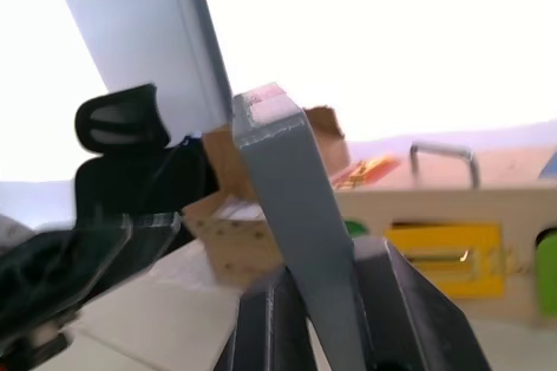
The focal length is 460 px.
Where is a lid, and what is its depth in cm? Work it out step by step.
Position in the image: (302, 232)
Opposite edges: (281, 250), (344, 224)
Apparent span = √((344 − 281)² + (250 − 224)²) = 68 px
True span ≈ 1.4 cm
Depth = focal length × true span ÷ apparent span = 460 × 1.4 ÷ 68 = 9.5 cm
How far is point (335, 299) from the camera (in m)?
0.100
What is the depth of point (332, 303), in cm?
10.0
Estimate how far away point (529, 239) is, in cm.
38.0
